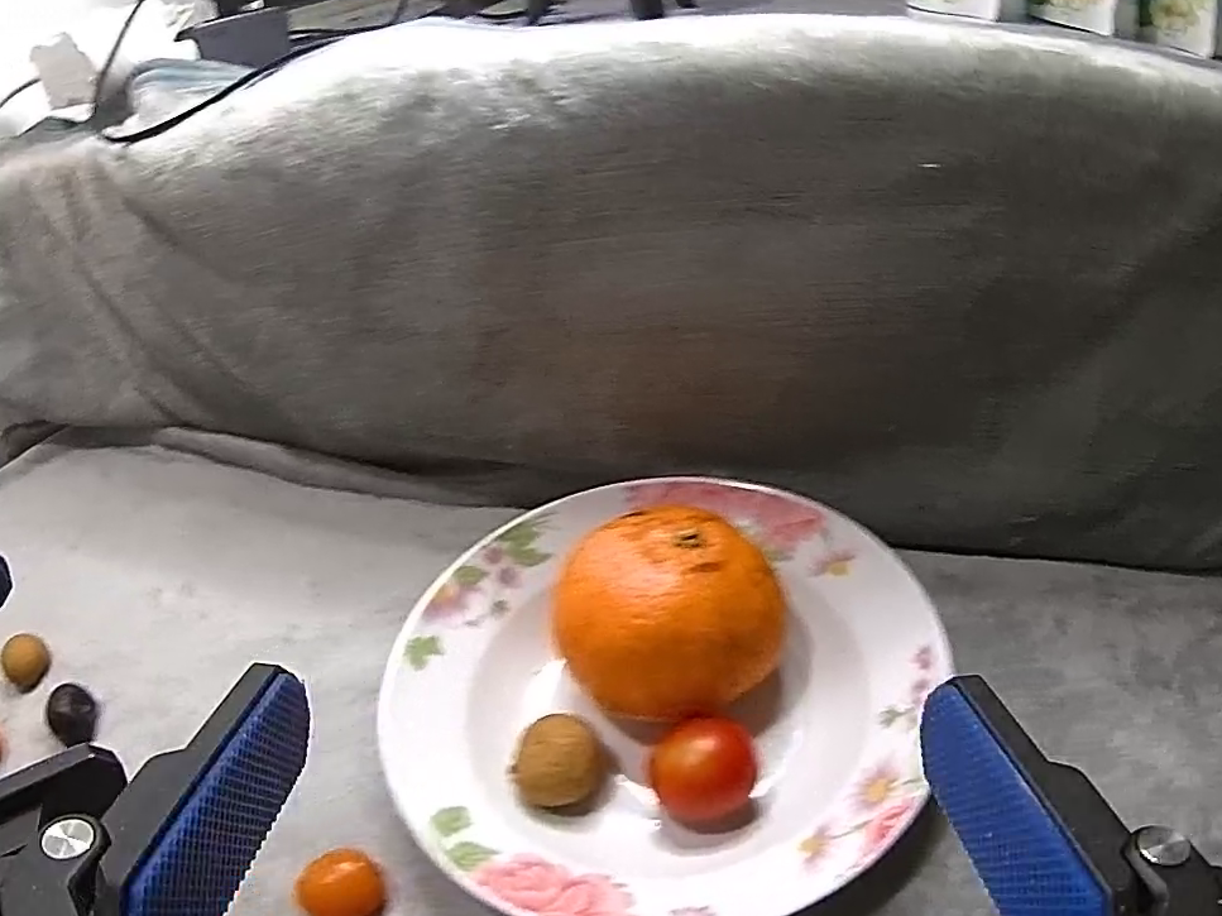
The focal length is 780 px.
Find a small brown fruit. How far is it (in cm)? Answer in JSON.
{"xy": [557, 759], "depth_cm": 22.0}
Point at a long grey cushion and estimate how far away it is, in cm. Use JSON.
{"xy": [732, 271], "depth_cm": 24.7}
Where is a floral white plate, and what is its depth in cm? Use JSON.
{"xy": [871, 807], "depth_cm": 19.2}
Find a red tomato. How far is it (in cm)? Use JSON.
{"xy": [703, 770], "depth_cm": 20.7}
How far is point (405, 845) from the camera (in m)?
0.225
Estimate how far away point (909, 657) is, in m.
0.229
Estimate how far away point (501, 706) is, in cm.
25.6
